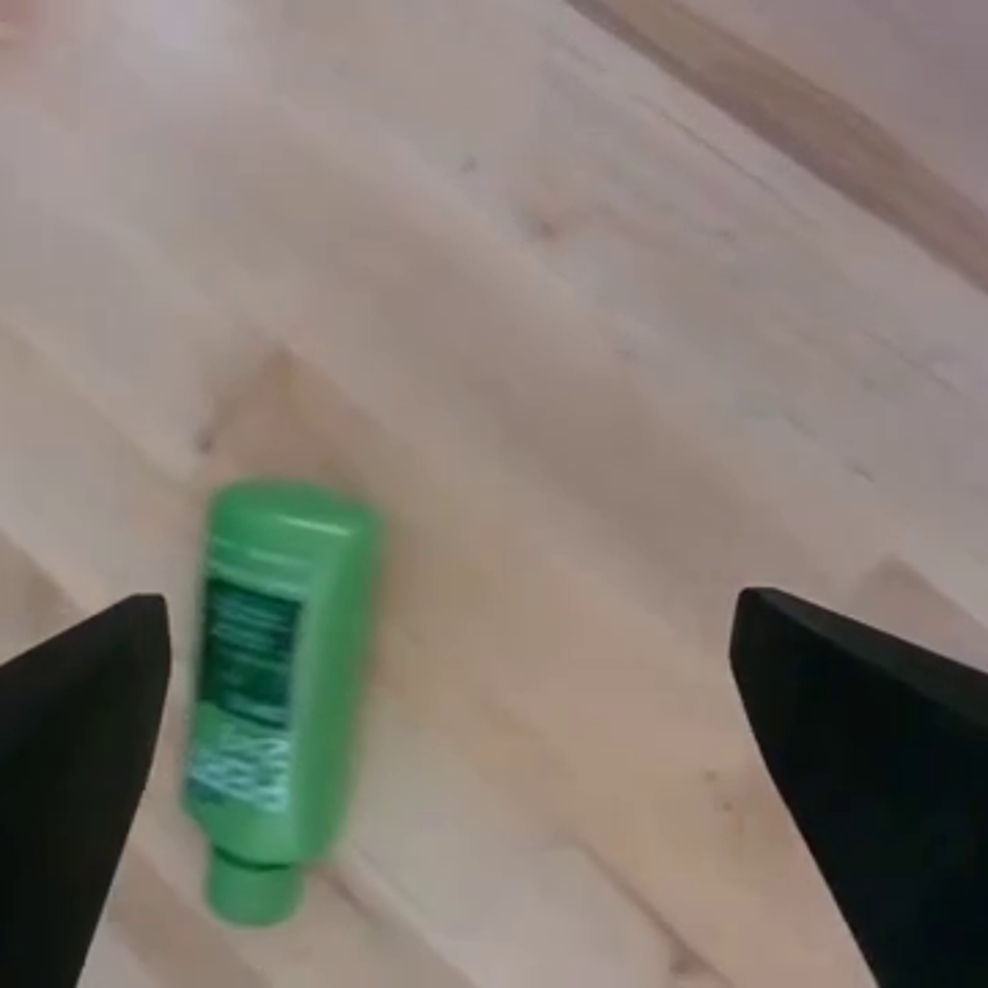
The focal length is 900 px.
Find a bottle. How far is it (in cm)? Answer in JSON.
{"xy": [267, 684], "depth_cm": 18.4}
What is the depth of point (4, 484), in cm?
23.6
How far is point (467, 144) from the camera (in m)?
0.18
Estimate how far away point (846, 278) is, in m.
0.16
